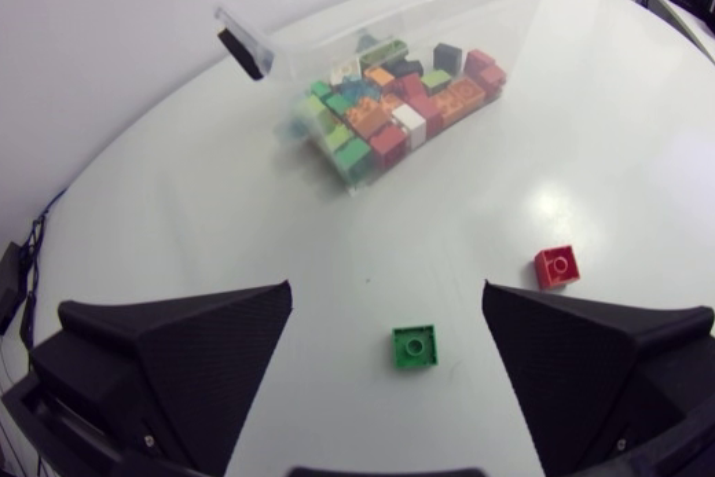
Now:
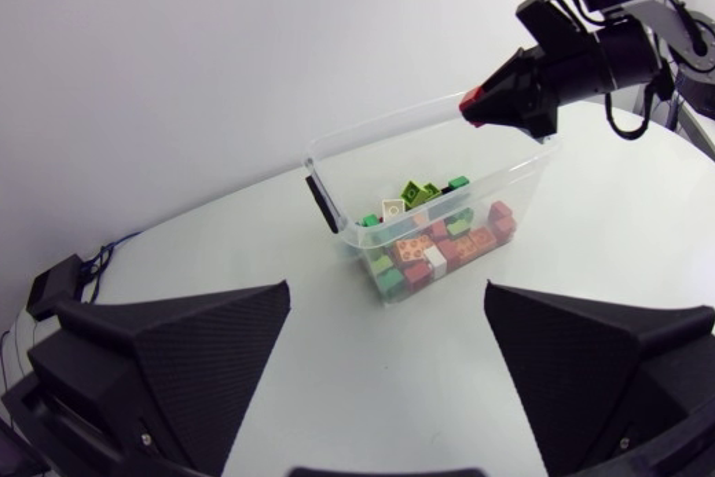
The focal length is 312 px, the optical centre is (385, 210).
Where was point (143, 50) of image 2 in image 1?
out of view
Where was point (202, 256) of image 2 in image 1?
[127, 189]
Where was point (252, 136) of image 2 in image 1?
[165, 35]
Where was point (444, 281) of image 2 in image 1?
[426, 149]
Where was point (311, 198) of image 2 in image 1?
[242, 86]
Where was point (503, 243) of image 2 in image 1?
[492, 100]
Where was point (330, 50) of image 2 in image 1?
out of view
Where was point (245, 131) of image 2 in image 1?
[157, 30]
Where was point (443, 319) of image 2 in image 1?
[433, 199]
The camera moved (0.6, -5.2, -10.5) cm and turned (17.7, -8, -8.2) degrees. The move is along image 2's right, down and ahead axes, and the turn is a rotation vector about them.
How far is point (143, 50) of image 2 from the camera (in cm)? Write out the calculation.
Match in image 1: out of view, so can't triangulate
Estimated depth ≈ 36.7 cm
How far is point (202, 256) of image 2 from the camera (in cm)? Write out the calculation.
Match in image 1: (127, 189)
Lens distortion: too large to triangulate
Estimated depth ≈ 49.8 cm
